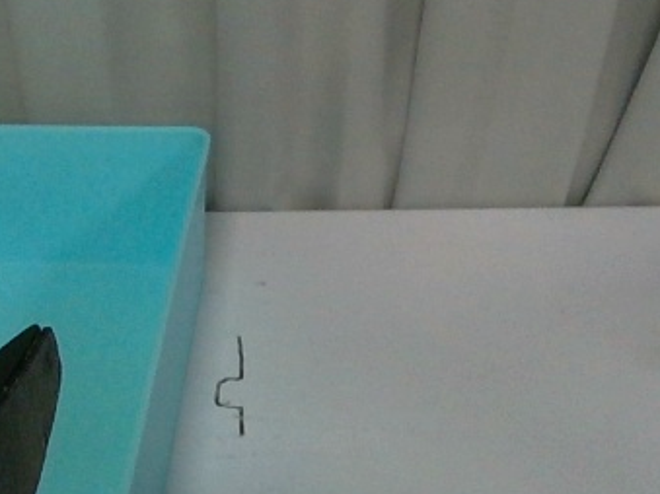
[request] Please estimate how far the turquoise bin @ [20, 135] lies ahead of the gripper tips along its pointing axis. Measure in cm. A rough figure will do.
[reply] 32
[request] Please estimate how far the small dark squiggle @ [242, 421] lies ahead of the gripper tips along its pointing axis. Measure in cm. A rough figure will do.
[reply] 21
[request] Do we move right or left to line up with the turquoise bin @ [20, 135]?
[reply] left
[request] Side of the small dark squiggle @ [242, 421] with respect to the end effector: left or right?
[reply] left
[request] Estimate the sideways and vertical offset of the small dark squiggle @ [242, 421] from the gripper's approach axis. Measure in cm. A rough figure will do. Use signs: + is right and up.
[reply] -3, -25
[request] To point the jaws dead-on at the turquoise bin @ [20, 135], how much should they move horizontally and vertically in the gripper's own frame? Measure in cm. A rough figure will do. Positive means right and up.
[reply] -16, -14
